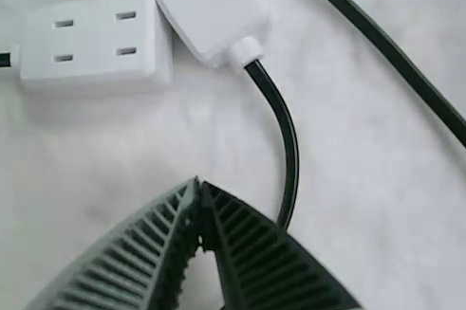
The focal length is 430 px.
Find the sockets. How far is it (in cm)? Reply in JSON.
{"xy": [98, 41], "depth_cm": 13.7}
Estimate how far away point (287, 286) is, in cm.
8.4
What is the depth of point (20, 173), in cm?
15.8
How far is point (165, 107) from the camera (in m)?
0.152
